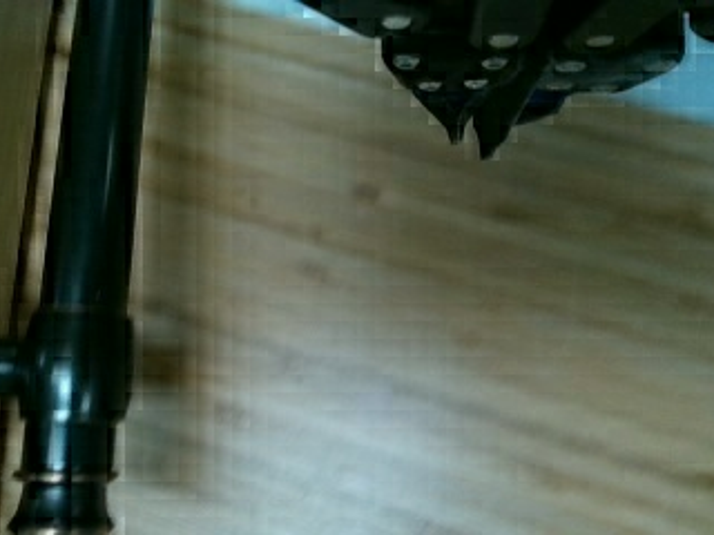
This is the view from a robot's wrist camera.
the point at column 558, row 266 depth value:
25.2 cm
the point at column 579, row 382 depth value:
24.2 cm
the point at column 259, row 117 depth value:
26.9 cm
